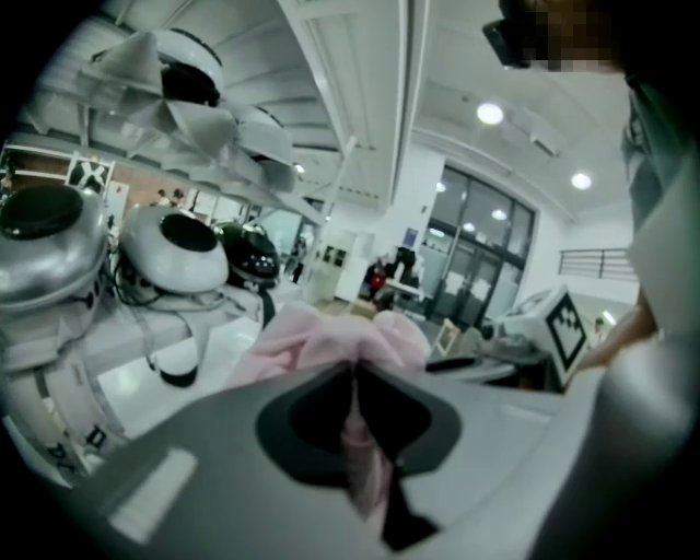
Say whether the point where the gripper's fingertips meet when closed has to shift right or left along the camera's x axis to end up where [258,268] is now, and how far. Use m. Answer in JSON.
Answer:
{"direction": "left", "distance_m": 0.392}

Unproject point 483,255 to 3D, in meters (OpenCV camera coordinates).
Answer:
(3.673, -0.697, 3.819)

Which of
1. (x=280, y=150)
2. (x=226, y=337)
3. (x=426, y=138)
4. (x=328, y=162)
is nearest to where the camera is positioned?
(x=280, y=150)

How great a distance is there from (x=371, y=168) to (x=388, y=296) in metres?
2.25

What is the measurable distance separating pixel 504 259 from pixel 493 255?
1.420 feet

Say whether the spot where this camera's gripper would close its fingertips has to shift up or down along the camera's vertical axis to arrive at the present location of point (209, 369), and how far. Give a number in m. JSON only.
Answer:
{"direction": "down", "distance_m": 0.325}

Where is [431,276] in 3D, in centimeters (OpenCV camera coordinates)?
(206.0, -11.0, 399.2)

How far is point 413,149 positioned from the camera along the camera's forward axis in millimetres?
3516

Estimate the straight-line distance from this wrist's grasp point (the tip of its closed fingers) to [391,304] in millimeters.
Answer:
2908

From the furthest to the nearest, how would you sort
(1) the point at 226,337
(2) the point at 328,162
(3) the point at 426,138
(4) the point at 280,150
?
(3) the point at 426,138
(2) the point at 328,162
(1) the point at 226,337
(4) the point at 280,150

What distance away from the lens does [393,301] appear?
2896 millimetres

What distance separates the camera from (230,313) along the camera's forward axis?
42.2cm

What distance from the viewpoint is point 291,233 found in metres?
4.29

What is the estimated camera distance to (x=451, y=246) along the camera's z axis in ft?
12.78

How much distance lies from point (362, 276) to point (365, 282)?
1.144 ft

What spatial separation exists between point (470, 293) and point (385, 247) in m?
2.73

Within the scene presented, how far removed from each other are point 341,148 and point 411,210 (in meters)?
3.54

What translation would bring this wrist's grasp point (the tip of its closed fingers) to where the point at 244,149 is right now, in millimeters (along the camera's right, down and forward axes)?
(-258, -361, 173)

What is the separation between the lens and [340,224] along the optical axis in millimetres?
4008

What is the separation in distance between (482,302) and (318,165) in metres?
5.38

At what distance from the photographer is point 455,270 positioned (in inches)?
155.35

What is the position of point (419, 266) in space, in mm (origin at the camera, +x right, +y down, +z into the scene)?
(1582, -329, 3661)

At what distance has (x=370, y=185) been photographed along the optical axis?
313.8cm

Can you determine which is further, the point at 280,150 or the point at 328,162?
the point at 328,162

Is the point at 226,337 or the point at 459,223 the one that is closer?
the point at 226,337

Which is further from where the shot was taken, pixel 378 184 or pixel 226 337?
pixel 378 184

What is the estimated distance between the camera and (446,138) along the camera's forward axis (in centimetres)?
296.0
